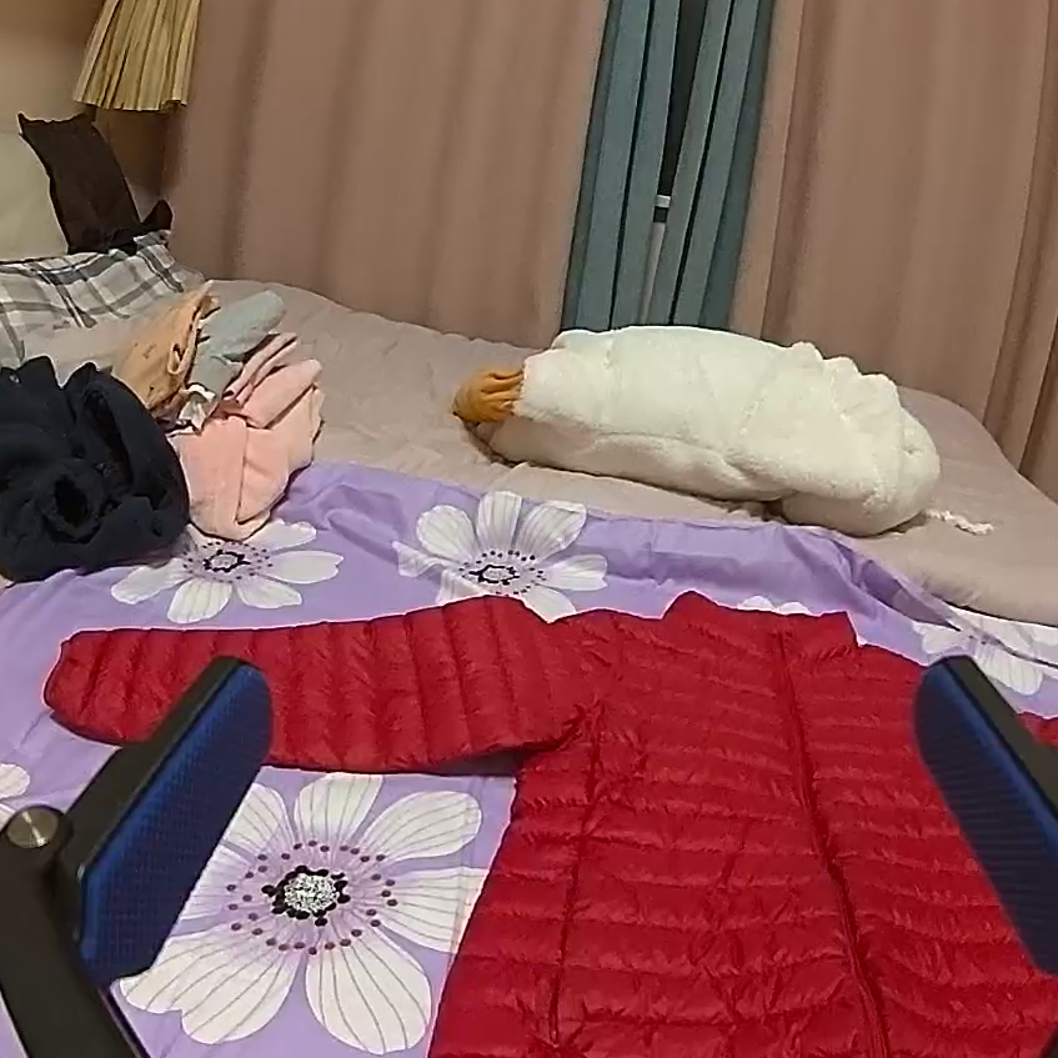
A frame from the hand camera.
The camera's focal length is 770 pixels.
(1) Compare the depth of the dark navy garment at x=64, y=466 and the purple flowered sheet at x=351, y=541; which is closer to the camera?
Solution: The dark navy garment
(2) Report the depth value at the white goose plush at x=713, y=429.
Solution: 34.2 inches
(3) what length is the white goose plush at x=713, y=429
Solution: 22.1 inches
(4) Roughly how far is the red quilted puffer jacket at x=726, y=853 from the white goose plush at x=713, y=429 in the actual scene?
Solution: 20.6 inches
